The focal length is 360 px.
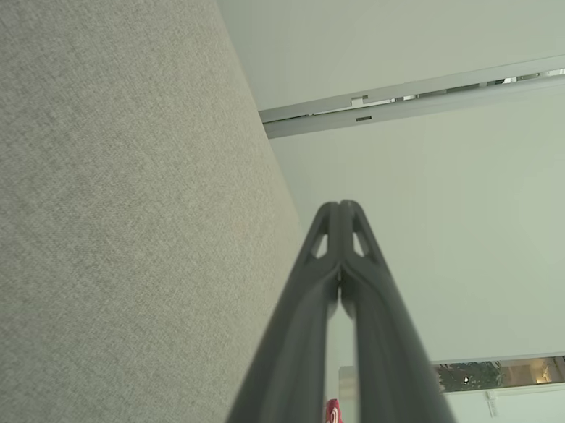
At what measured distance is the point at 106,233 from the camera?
0.656 ft

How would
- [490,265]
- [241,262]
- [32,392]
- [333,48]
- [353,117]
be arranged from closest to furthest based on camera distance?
[32,392], [241,262], [333,48], [353,117], [490,265]

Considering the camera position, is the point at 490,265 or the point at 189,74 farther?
the point at 490,265

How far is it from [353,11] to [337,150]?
11.63 inches

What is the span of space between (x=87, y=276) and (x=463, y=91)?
0.729 m

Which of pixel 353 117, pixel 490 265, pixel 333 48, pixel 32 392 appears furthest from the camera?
pixel 490 265

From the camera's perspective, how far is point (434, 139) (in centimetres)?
74.5

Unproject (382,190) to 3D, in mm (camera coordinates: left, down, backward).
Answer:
(-249, -53, -853)

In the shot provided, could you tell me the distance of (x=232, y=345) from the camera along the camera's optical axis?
30.8 cm

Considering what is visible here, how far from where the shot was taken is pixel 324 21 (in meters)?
0.634

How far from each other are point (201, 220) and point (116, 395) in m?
0.125

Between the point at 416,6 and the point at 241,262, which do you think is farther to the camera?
the point at 416,6

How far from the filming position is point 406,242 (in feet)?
3.108

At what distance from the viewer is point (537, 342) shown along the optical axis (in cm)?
112.3

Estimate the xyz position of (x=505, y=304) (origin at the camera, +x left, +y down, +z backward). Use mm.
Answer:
(-693, 290, -1036)

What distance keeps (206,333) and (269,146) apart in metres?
0.277

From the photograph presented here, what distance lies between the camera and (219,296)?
29.5 cm

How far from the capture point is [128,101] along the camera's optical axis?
0.222 meters

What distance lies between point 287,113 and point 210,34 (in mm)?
440

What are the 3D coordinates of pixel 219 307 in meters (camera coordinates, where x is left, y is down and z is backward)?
(0.049, 0.076, -0.294)

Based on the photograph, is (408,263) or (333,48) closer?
(333,48)

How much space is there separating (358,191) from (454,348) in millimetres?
764

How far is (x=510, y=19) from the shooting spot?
22.25 inches
